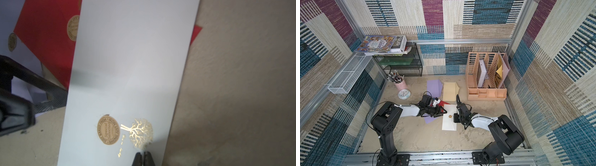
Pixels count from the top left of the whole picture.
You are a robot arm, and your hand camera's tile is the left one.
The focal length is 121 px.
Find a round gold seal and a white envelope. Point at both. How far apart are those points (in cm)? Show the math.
Round gold seal: pixel (108, 129), depth: about 11.2 cm
White envelope: pixel (130, 61), depth: about 10.3 cm
Gap across the image: about 6.1 cm
Depth gap = 11.2 - 10.3 = 0.9 cm
Distance = sqrt(gap across the image^2 + depth gap^2) = sqrt(6.1^2 + 0.9^2) = 6.2 cm
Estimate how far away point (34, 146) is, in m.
0.157
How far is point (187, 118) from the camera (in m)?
0.088
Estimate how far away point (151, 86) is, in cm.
9.7
